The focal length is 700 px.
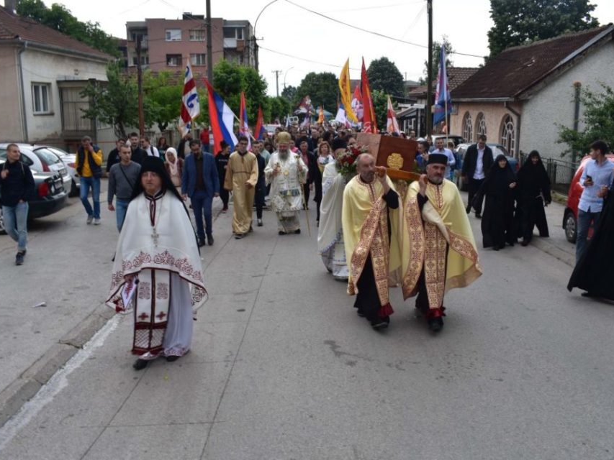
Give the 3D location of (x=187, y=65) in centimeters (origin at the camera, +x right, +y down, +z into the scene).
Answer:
(-288, -397, 1702)

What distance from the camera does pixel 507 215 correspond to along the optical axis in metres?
12.3

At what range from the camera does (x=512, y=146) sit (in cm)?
2760

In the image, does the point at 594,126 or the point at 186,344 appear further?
the point at 594,126

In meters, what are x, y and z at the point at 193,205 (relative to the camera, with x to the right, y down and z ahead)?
(-1.99, -0.44, 12.43)

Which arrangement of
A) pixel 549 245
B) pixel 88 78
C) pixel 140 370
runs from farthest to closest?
1. pixel 88 78
2. pixel 549 245
3. pixel 140 370

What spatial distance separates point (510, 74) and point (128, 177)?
2254 centimetres

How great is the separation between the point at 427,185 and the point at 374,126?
12887 millimetres

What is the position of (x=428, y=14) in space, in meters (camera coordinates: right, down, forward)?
(4.79, -8.48, 27.52)

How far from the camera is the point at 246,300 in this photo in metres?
8.67

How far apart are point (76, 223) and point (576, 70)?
19584 mm

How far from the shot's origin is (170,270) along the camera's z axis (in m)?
6.10

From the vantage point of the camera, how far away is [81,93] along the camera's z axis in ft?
98.5

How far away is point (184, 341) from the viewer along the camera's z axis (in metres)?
6.43

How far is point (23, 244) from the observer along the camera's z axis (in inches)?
430

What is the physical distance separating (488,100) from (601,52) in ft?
15.0

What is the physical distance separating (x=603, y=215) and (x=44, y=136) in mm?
25893

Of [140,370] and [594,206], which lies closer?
[140,370]

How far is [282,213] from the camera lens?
44.4 feet

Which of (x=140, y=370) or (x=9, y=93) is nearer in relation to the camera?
(x=140, y=370)

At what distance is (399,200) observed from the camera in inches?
310

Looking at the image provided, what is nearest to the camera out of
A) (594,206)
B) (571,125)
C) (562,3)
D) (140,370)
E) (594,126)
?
(140,370)

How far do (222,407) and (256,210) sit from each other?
10.2 m
